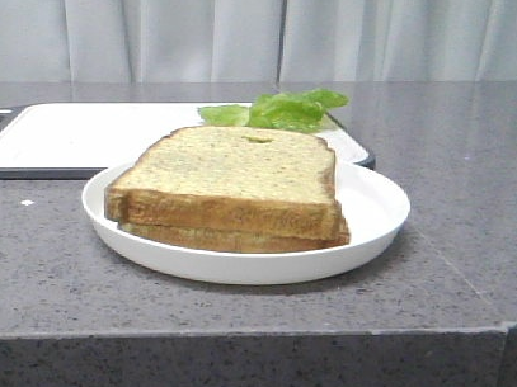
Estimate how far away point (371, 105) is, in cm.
87.9
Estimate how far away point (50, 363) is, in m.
0.264
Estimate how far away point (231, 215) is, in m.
0.299
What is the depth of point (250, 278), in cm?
28.5
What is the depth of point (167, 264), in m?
0.294
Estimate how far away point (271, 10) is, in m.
0.807
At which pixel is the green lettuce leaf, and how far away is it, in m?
(300, 108), 0.542 m
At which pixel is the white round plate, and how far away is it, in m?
(370, 202), 0.383 m
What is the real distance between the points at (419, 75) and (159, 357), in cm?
74.0
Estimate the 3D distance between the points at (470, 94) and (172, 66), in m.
0.415
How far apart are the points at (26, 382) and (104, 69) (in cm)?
64.7
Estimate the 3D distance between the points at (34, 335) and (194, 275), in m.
0.078
